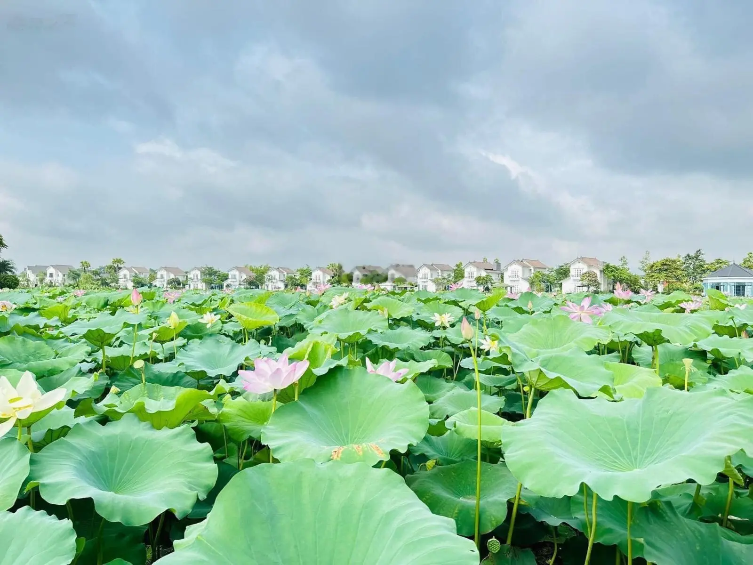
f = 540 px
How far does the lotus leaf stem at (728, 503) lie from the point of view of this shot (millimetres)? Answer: 1719 millimetres.
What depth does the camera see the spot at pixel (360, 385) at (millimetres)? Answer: 1856 millimetres.
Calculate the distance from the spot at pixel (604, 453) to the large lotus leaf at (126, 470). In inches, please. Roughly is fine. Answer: 58 inches.
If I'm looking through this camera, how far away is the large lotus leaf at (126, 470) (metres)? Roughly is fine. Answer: 1.70 metres.
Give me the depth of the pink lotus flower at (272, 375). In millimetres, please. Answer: 1732 millimetres.
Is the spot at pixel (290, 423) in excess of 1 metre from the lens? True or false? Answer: True.
